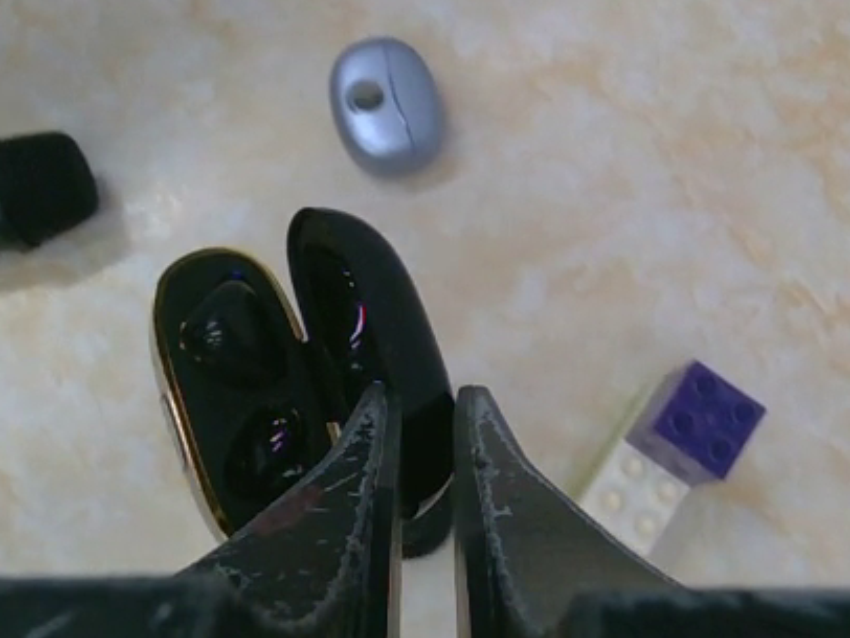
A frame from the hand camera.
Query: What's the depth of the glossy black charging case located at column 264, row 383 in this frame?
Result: Approximately 14.8 centimetres.
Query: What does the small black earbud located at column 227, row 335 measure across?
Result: I'd say 1.8 centimetres.
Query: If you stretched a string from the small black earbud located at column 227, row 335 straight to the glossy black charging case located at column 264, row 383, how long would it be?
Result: I get 1.0 centimetres.
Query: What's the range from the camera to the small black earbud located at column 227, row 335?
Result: Maybe 14.7 centimetres.
